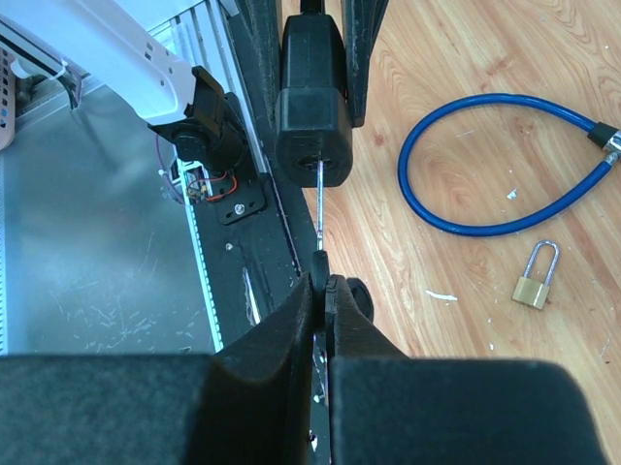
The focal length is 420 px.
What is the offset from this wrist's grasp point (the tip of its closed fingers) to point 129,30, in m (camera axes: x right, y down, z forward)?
(-0.165, -0.198, 0.231)

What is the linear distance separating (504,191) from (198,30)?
550 millimetres

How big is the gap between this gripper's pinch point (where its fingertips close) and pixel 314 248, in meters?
0.373

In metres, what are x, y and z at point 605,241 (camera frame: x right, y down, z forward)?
(0.300, 0.009, 0.399)

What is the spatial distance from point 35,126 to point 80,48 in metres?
0.510

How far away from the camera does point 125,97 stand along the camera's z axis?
1.385 feet

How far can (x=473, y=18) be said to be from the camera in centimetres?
52.2

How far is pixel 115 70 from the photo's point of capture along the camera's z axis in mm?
388

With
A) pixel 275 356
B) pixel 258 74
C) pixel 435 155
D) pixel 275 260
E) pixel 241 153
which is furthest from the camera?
pixel 258 74

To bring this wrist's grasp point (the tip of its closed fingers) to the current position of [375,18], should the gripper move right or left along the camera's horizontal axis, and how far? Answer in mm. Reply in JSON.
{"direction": "right", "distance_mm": 18}

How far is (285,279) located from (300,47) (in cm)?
39.9

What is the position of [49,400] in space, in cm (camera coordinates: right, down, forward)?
(-2.0, 1.3, 3.4)

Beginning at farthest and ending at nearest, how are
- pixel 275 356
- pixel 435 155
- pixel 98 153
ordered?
pixel 98 153
pixel 435 155
pixel 275 356

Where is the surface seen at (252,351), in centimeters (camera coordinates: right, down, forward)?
(-1.1, 2.3, 8.2)

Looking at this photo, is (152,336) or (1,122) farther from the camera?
(1,122)

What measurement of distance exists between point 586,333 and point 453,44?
1.241 feet

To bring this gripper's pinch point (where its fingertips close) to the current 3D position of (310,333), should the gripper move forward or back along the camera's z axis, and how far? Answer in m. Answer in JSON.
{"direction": "back", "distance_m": 0.046}

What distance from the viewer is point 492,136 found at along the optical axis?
1.546ft

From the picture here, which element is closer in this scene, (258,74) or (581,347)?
(581,347)

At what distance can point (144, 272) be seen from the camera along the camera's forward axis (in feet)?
1.955

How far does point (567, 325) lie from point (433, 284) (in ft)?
0.448

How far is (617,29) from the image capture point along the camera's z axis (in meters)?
0.451

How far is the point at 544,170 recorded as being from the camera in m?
0.439

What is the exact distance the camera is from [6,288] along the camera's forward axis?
0.685 meters

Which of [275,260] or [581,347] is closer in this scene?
[581,347]

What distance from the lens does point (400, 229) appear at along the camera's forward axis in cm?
48.1

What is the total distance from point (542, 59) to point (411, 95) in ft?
0.520
